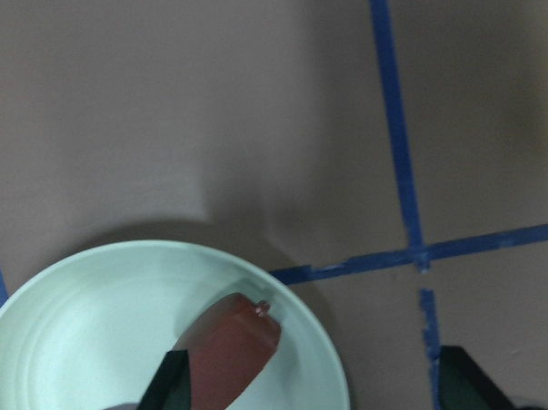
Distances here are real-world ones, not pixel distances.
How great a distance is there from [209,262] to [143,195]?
0.054 metres

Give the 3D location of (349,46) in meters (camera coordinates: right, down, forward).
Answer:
(0.041, -0.085, 0.227)

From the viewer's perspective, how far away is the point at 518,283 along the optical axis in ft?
0.812

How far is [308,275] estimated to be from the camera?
242 millimetres

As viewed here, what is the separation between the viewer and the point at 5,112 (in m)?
0.225

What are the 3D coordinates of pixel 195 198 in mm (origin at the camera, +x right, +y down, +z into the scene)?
(-43, -4, 235)

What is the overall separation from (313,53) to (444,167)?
0.096m

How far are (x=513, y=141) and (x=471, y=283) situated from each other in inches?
3.36

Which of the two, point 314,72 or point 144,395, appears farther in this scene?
point 314,72

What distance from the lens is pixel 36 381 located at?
0.234 metres

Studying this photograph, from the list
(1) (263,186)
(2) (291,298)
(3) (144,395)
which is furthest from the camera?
(1) (263,186)

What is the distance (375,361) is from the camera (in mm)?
251

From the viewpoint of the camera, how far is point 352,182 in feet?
0.776

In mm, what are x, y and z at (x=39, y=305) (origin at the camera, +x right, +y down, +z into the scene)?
(-122, 52, 220)

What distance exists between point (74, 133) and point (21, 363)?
5.04 inches

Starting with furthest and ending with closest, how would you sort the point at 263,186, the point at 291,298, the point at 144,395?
the point at 263,186 → the point at 291,298 → the point at 144,395

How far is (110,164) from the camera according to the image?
9.09 inches

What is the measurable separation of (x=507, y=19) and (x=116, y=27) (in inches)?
8.25

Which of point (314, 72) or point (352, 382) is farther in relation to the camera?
point (352, 382)

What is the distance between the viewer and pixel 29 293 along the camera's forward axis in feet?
0.691

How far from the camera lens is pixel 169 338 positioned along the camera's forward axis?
23.9cm

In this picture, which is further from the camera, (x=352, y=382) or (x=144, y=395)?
(x=352, y=382)

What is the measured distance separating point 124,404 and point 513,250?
0.799 ft
